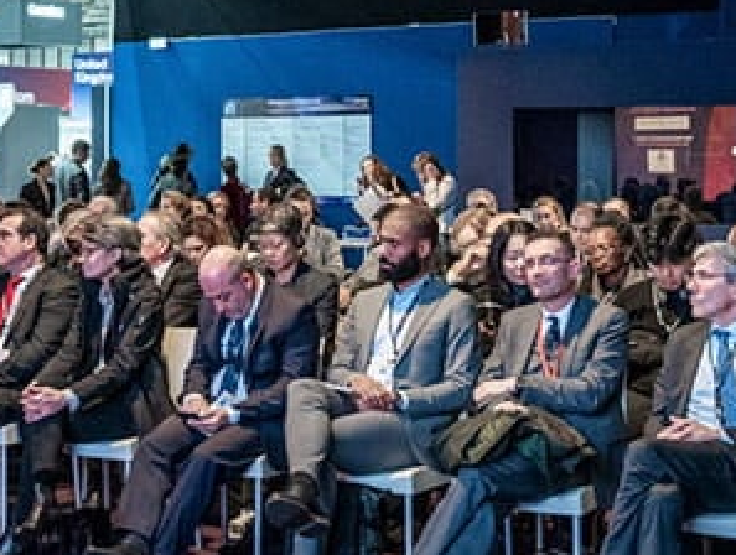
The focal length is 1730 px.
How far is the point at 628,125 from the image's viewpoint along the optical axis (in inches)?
544

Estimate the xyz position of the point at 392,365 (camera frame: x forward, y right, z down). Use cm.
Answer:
(575, 8, 29)

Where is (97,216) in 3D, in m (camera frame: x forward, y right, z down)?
(6.82, -1.07, -0.24)

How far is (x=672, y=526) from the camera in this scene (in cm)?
490

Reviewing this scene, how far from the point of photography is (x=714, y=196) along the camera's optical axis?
13493mm

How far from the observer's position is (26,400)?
622cm

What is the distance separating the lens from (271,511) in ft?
17.4

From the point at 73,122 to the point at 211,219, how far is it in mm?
21576

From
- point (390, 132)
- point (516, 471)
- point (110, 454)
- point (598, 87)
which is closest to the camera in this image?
point (516, 471)

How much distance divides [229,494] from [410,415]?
1473 millimetres

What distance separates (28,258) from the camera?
6786 millimetres

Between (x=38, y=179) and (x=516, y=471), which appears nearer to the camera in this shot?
(x=516, y=471)

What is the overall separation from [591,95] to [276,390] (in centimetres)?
858

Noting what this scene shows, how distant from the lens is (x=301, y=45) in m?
17.5

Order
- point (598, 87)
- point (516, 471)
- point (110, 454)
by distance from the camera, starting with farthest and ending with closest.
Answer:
point (598, 87), point (110, 454), point (516, 471)

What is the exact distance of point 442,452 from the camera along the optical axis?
536cm

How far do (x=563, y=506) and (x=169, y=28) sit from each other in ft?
46.3

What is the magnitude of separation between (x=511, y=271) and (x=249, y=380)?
3.83 ft

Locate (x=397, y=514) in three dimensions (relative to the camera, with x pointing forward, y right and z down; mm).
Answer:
(6586, 110, 893)

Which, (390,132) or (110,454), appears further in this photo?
(390,132)

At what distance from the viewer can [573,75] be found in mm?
14001

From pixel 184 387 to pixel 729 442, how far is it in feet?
6.70

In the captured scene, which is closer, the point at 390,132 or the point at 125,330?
the point at 125,330
